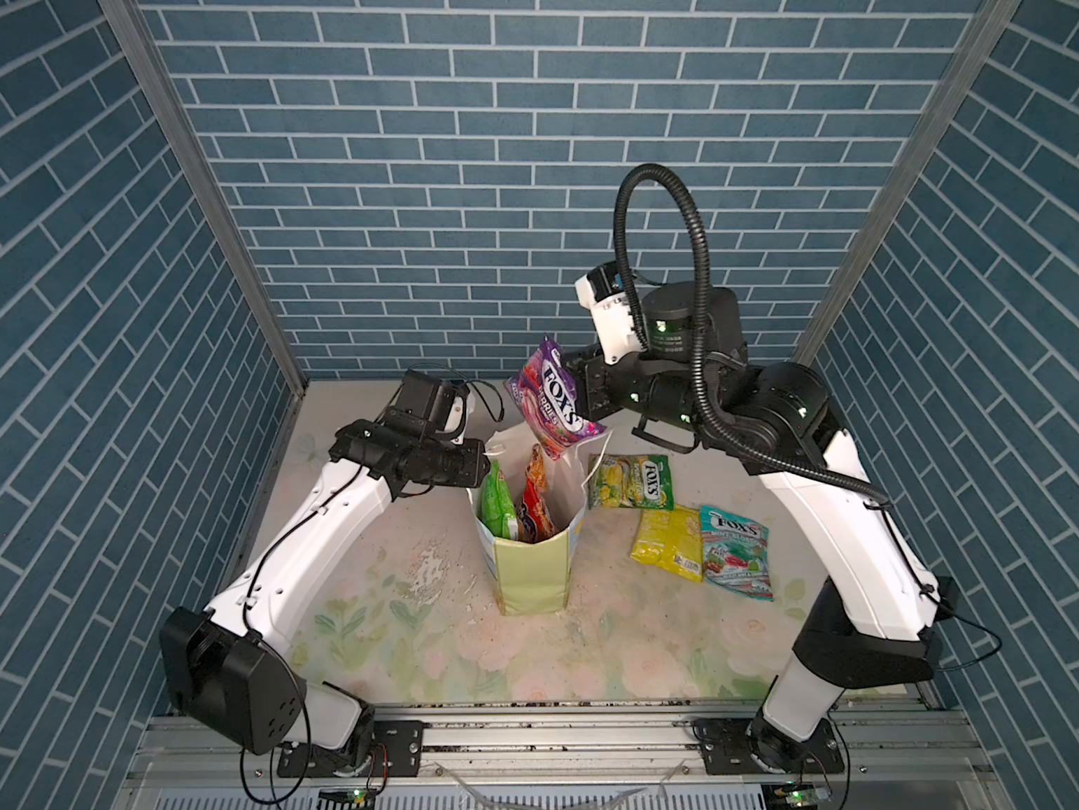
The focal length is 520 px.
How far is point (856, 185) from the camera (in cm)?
91.4
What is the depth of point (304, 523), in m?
0.47
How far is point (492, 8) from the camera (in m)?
0.72
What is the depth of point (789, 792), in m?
0.74
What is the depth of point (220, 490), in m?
0.96
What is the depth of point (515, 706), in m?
0.82
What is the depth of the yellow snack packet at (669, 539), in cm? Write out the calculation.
Real size ~ 12.6 cm
Edge pixels: (634, 533), (704, 545)
Apparent size = sqrt((704 - 634)**2 + (545 - 533)**2) = 71 px
Distance from the camera = focal length * real size / apparent size = 520 * 12.6 / 71 = 92.3 cm
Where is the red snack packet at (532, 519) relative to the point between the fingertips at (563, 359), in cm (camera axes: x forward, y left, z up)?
25.3, 3.3, -23.1
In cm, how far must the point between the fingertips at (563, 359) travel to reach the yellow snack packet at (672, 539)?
49.8
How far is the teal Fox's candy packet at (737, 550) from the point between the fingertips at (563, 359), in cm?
53.8
